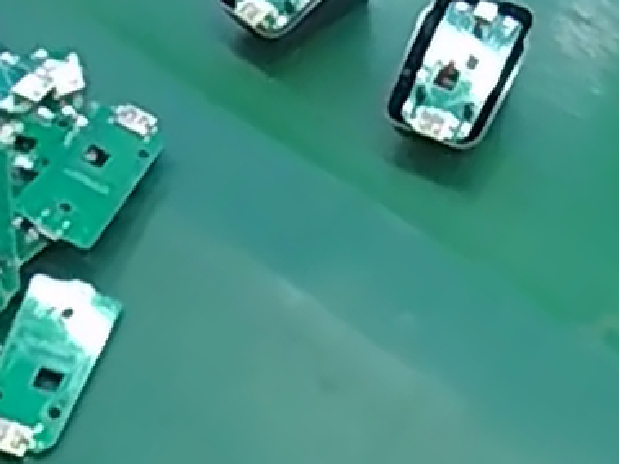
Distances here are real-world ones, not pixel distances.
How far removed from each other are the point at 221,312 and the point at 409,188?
104 mm

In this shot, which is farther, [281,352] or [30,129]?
[30,129]

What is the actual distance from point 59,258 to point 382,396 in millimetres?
127

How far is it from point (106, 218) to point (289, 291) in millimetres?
72

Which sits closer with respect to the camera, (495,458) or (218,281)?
(495,458)

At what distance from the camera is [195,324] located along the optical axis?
41.7cm

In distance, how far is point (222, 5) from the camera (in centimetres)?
50.3

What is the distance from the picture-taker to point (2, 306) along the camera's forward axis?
1.340 feet

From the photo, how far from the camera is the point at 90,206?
0.431m

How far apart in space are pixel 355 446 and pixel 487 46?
0.177 m

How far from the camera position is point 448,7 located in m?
0.472

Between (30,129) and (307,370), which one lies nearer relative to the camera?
(307,370)

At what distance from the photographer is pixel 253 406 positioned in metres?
0.400

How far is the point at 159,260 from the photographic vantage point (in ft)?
1.418

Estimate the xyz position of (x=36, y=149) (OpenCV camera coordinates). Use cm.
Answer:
(-10.2, -3.1, 44.5)

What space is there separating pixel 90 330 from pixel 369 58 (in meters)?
0.185

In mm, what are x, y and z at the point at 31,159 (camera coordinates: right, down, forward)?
(-103, -27, 443)

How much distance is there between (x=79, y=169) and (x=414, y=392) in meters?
0.150

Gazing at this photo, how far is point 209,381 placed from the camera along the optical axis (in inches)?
15.96

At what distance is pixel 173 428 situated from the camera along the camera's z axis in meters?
0.396

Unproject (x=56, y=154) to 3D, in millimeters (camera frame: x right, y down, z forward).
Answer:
(-95, -29, 445)
